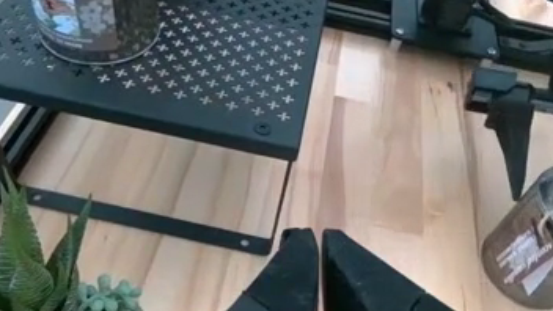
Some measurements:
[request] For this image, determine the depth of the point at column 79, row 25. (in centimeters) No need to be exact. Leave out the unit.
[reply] 29
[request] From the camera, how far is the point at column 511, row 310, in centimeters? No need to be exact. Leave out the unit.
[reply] 40
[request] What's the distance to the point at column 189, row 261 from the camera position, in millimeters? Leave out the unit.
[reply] 390
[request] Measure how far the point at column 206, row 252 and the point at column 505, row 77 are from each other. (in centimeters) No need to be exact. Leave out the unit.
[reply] 27
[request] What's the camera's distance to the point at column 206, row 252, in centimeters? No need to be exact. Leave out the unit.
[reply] 40
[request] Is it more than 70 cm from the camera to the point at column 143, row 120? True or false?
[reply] False
